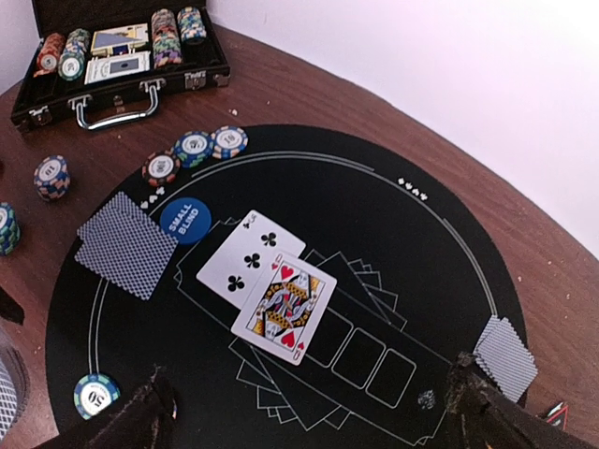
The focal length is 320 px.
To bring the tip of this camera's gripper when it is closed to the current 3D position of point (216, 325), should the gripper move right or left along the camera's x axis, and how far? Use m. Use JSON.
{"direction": "left", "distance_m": 0.072}

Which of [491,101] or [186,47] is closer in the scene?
[491,101]

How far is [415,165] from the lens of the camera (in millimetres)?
382

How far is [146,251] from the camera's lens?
255 millimetres

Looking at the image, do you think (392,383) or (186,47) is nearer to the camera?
(392,383)

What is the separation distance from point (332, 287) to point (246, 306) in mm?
78

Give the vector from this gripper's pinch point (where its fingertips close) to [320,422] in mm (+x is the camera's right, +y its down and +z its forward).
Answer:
(11, 104, 124)

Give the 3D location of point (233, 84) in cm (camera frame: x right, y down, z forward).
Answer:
(-9.4, -18.4, 39.3)

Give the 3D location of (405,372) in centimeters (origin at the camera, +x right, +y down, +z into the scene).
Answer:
(9.0, 13.3, 25.0)

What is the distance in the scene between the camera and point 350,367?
24.4 cm

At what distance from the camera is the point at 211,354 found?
0.228 m

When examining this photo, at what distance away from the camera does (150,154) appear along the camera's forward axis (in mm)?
311

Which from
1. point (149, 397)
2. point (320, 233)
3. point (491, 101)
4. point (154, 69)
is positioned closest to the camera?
point (149, 397)

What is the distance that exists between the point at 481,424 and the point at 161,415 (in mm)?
96

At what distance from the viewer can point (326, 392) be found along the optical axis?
0.230 m

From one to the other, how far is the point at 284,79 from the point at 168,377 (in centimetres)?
39.4

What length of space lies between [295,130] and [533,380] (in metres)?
0.408

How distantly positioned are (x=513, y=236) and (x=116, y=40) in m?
0.637

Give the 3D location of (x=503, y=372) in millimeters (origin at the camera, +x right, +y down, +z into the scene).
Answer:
(208, 158, 262)

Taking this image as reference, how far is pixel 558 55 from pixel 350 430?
1.542 ft

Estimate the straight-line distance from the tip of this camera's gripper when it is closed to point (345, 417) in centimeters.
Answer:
16.9

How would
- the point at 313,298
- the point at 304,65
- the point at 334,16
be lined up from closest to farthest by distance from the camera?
1. the point at 313,298
2. the point at 334,16
3. the point at 304,65

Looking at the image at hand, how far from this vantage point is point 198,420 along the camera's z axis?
0.199 meters

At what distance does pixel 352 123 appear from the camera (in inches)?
15.72

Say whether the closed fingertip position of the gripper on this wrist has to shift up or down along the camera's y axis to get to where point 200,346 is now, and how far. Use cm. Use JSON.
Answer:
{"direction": "down", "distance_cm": 4.4}

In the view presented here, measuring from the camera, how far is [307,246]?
0.294m

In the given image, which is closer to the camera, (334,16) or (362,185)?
(362,185)
